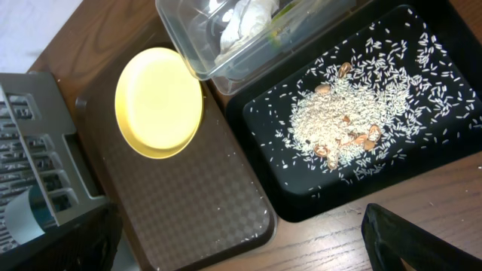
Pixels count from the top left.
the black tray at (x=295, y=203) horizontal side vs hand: right
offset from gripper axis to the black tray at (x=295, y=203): right 0.08 m, down 0.16 m
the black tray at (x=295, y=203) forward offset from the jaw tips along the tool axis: 0.20 m
